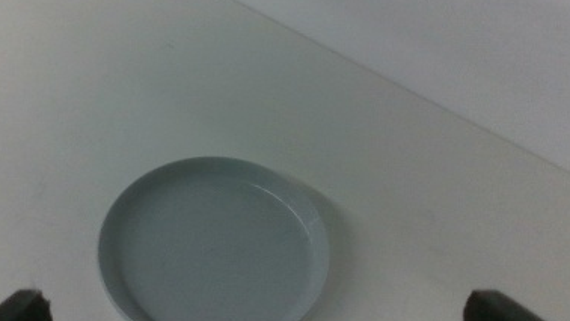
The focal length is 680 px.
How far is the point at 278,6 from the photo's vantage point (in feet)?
2.502

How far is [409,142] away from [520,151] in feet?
0.347

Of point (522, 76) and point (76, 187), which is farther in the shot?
point (522, 76)

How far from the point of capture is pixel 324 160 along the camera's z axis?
2.114 feet

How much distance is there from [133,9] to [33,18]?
110 millimetres

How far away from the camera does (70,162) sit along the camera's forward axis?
606 mm

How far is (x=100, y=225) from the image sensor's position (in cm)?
56.5

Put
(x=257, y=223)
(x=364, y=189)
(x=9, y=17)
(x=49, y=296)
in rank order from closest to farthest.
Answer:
(x=49, y=296) → (x=257, y=223) → (x=364, y=189) → (x=9, y=17)

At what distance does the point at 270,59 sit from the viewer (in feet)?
2.392

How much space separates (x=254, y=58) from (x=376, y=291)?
0.295m

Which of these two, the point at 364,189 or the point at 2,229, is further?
the point at 364,189

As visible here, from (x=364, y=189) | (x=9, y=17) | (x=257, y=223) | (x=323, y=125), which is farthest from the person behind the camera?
(x=9, y=17)

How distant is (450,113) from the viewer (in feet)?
2.313

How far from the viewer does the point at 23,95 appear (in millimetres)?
653

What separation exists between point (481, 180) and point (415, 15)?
167 millimetres

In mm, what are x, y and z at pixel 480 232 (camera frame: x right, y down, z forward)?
(166, 62, 607)

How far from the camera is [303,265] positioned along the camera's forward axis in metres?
0.553

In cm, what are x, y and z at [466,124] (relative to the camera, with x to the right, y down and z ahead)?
(17.8, -3.6, 69.7)

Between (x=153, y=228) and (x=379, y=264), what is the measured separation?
0.189 m

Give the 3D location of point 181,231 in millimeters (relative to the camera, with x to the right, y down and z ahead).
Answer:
(-86, 59, 561)

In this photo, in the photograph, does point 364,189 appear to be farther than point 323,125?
No

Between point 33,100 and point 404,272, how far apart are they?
38.4cm

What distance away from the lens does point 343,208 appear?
0.608 m
